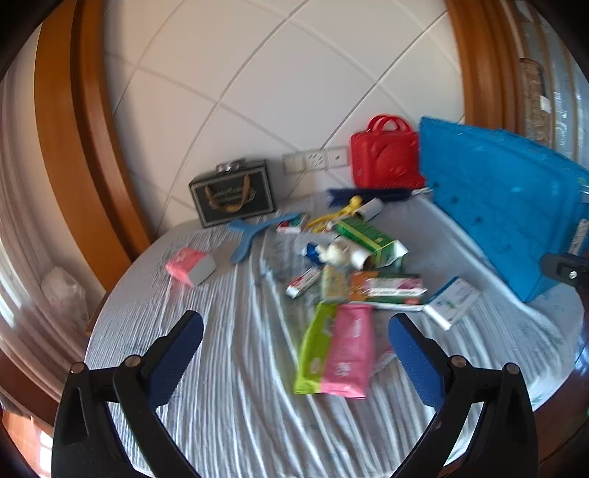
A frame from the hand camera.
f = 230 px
Camera-to-red case range? Use a full sentence.

In this image, the depth of the red case is roughly 0.656 metres.

Assess if the spot at (329, 299) is at a larger distance from the camera than the spot at (285, 260).

No

Point to a dark box, then give the depth in metres.

(234, 193), 0.708 metres

What's the distance from my viewpoint to the spot at (160, 104)? Use a full sentence.

The spot at (160, 104) sits 0.589 metres from the camera.

Any pink packet in view?

Yes

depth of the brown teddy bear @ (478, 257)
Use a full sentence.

I don't see the brown teddy bear anywhere in the frame.

